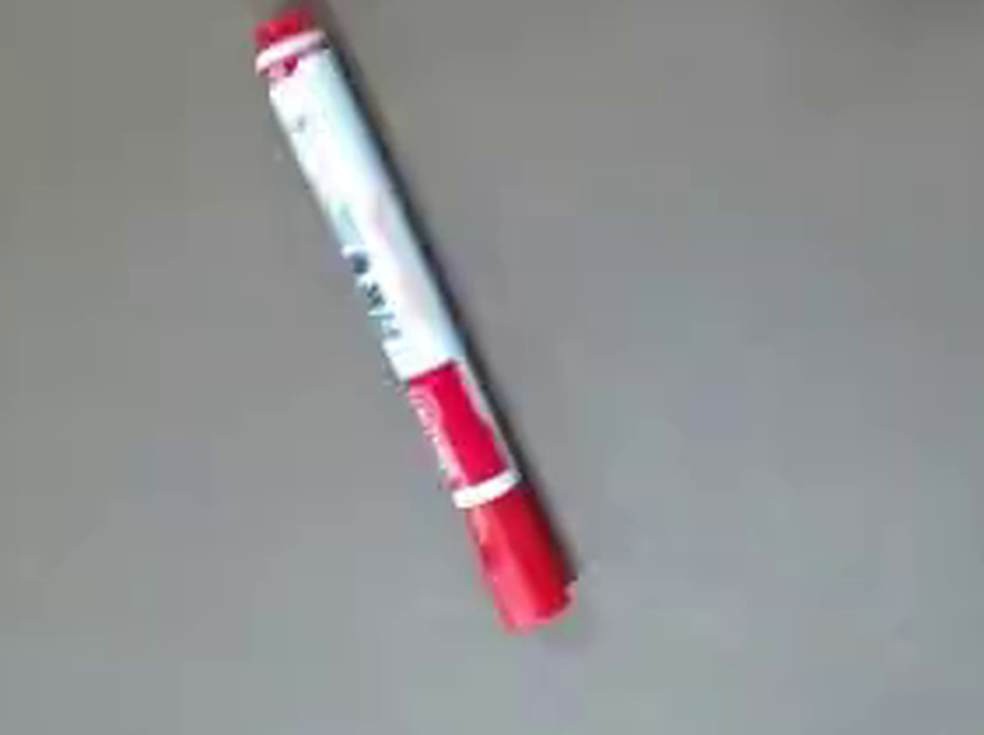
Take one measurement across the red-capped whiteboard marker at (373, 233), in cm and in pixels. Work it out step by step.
Actual size ≈ 14.5 cm
Endpoints: (275, 14), (546, 618)
Size in pixels = √((546 − 275)² + (618 − 14)²) = 662 px
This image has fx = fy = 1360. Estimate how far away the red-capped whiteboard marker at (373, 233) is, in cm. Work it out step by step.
Depth = focal length × actual size / size in pixels = 1360 × 14.5 / 662 = 29.8 cm
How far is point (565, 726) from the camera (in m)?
0.320
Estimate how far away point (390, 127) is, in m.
0.296
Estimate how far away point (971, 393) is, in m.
0.292
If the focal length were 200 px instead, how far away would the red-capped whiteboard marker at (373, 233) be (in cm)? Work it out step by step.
Depth = focal length × actual size / size in pixels = 200 × 14.5 / 662 = 4.4 cm
